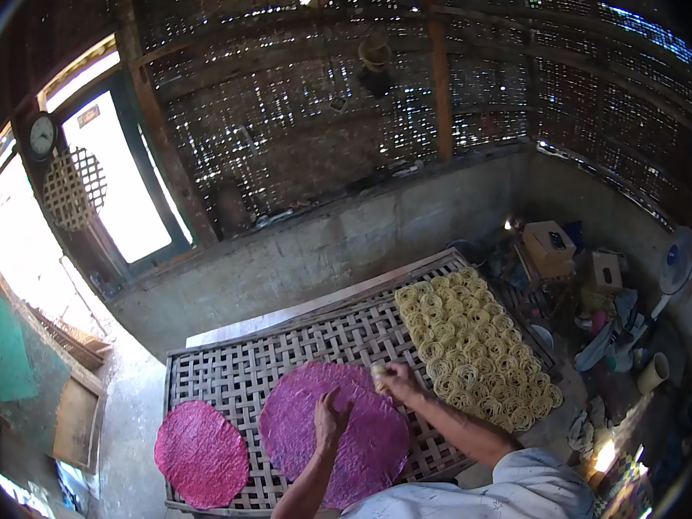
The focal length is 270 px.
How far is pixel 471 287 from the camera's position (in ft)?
2.655

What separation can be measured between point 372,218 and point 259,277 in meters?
0.694

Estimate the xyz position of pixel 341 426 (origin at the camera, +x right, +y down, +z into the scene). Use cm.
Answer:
(-0.7, 35.2, 47.9)

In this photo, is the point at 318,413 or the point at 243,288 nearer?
the point at 318,413

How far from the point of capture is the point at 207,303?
4.188 ft

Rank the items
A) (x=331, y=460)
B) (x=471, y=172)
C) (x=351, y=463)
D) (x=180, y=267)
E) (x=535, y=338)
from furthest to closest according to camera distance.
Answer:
(x=471, y=172)
(x=180, y=267)
(x=535, y=338)
(x=351, y=463)
(x=331, y=460)

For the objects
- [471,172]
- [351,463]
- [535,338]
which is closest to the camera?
[351,463]

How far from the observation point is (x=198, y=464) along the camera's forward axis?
1.549ft

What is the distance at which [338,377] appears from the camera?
67.8 cm

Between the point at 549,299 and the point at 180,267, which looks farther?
the point at 549,299

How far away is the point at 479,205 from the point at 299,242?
1368 millimetres

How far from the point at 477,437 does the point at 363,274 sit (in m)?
1.365

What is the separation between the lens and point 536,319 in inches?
51.15

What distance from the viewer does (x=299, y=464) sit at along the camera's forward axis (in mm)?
496

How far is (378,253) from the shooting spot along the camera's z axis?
1.633m

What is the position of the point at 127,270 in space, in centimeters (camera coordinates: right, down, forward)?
(-106.5, 5.8, 97.6)

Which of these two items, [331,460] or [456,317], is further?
[456,317]

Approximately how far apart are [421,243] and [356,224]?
55.8cm

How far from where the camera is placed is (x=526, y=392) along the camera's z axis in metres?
0.520

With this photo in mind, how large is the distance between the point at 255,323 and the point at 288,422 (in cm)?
43.4

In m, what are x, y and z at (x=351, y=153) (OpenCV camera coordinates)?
(0.034, -0.556, 1.326)

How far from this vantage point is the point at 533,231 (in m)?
1.105

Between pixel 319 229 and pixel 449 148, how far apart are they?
97.6 centimetres
